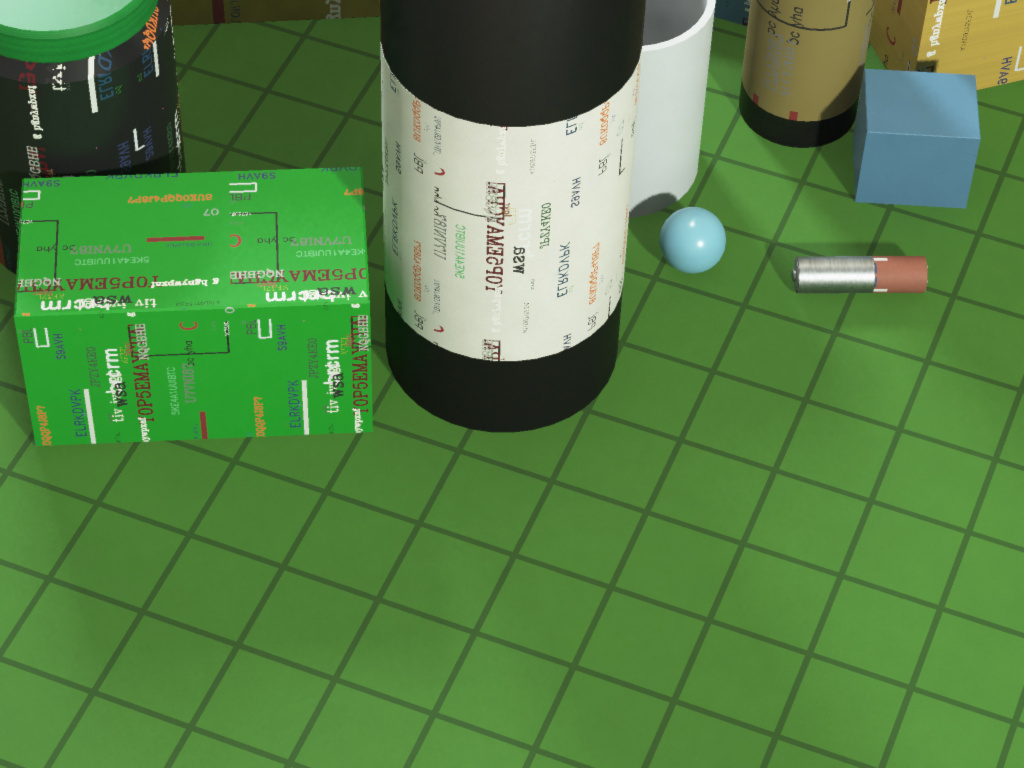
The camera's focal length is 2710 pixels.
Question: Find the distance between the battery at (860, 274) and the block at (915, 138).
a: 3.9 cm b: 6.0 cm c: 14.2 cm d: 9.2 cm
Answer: b: 6.0 cm

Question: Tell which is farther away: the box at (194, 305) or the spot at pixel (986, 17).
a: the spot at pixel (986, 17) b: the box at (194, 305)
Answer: a: the spot at pixel (986, 17)

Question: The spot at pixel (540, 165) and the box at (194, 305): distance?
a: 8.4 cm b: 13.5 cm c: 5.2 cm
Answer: b: 13.5 cm

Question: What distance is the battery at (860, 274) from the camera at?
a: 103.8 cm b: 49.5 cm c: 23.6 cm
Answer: a: 103.8 cm

